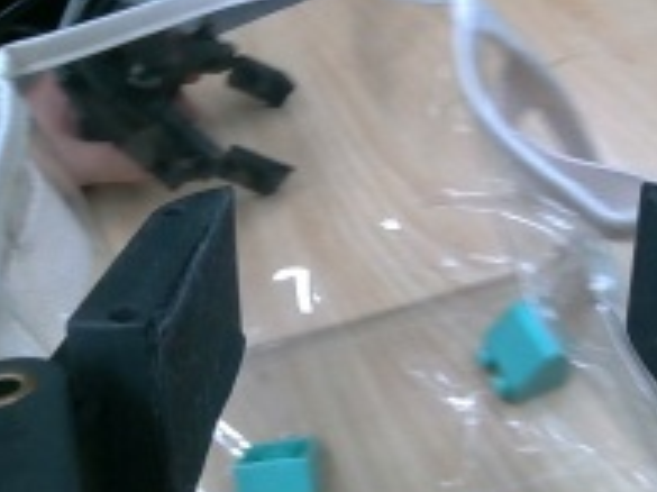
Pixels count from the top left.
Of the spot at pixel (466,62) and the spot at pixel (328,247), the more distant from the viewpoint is the spot at pixel (328,247).
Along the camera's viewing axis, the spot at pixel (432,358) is 35.7 cm out.
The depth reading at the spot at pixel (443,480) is 32.5 cm.
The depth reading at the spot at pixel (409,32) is 49.7 cm.
